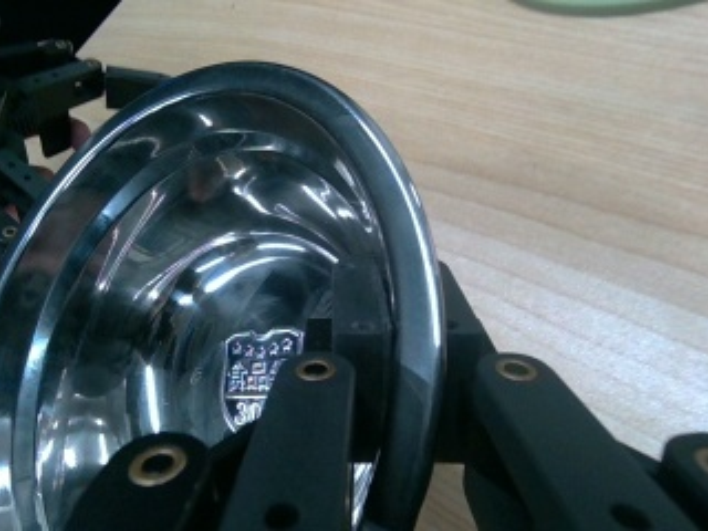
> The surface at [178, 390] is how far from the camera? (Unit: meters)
0.167 meters.
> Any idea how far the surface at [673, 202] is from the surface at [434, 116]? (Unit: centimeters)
9.3 centimeters.
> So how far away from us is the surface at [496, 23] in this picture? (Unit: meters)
0.206 meters.
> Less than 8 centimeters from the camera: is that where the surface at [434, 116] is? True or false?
False.
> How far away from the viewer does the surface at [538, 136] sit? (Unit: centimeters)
17.0 centimeters.
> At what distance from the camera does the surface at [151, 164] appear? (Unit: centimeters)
16.6 centimeters.
